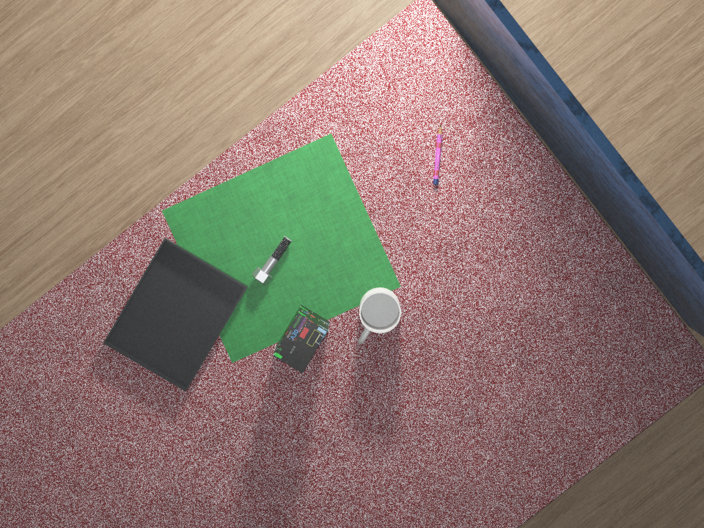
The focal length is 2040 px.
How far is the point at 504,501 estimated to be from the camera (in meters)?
3.990

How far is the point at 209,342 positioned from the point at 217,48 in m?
0.878

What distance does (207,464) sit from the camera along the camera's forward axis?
13.086 ft

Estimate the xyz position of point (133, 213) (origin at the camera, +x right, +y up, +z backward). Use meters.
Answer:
(-0.492, 0.115, -4.601)

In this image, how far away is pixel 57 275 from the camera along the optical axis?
461.3 cm

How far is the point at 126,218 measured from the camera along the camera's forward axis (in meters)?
4.602

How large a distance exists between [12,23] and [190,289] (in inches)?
37.74

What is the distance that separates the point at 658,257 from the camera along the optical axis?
3974mm

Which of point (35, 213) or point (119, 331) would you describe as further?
point (35, 213)

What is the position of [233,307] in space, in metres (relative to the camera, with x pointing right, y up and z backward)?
(-0.229, -0.084, -3.939)

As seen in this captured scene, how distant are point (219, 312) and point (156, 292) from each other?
5.07 inches

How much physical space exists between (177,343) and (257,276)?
0.689 ft

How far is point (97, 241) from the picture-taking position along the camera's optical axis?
4.606 m

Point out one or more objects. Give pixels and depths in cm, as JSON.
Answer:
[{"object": "mug", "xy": [378, 312], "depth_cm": 395.8}, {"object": "pencil", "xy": [438, 157], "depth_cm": 392.9}]

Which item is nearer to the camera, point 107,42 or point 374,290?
point 374,290

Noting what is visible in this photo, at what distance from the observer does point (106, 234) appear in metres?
4.605

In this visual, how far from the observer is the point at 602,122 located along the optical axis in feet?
15.018

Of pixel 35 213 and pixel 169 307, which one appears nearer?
pixel 169 307
